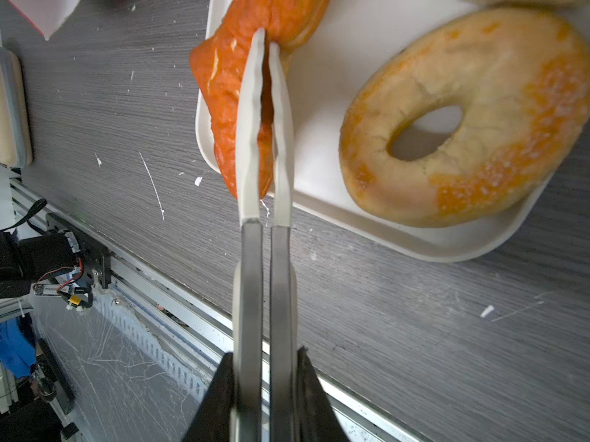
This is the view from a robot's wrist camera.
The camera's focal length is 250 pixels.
[request] I need to know which is nearer the camera, point <38, 385> or point <481, 389>. Tell me briefly.
[reply] Going with point <481, 389>.
[request] is the camera less than 0.038 metres away from point <222, 422>
[reply] Nope.
[request] whether point <30, 109> is farther from the viewer than point <75, 362>
[reply] Nope.
[request] Say the depth of point <169, 403>. Tell me briefly.
[reply] I'd say 0.314 metres.
[request] Please compute the straight-line distance between point <222, 422> and point <169, 403>. Tell me briefly.
[reply] roughly 0.347 metres
